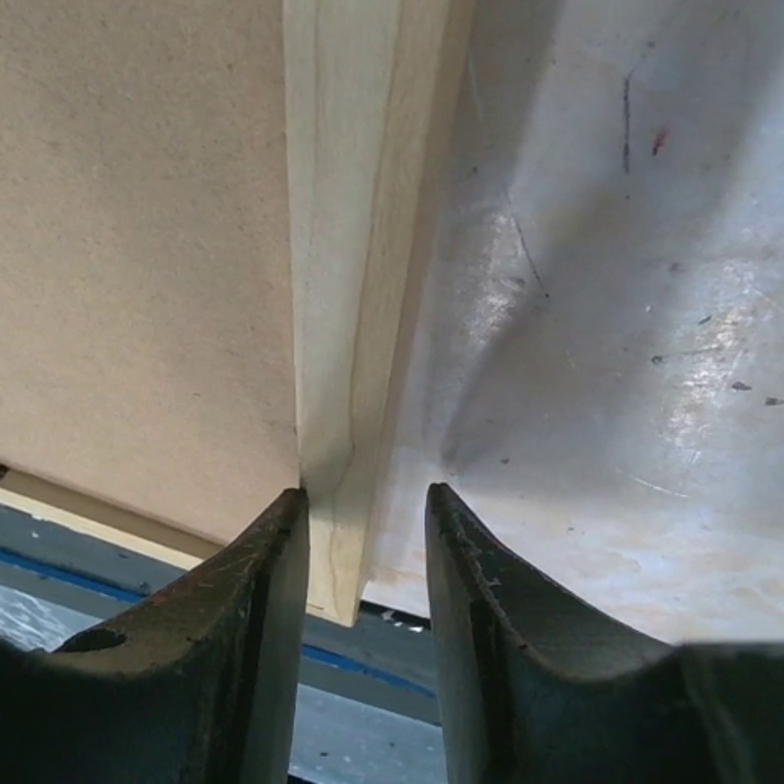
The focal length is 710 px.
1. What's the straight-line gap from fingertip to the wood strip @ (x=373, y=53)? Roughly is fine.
9 cm
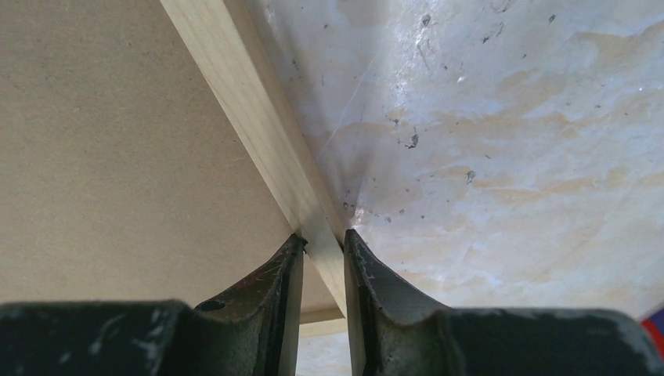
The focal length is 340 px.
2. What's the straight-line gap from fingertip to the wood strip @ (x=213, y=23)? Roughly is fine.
9 cm
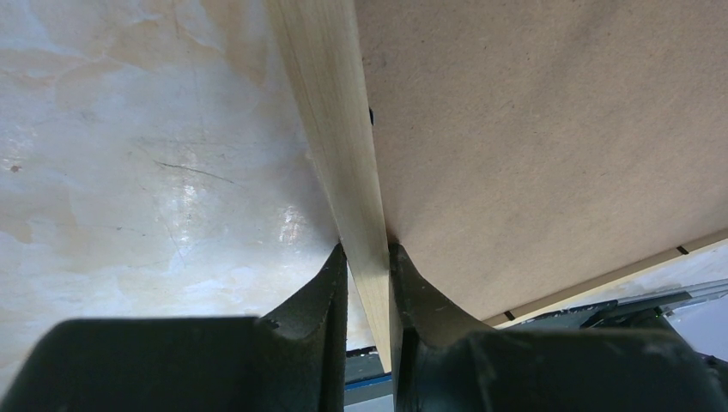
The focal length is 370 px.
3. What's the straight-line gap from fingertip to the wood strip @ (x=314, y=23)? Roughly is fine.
9 cm
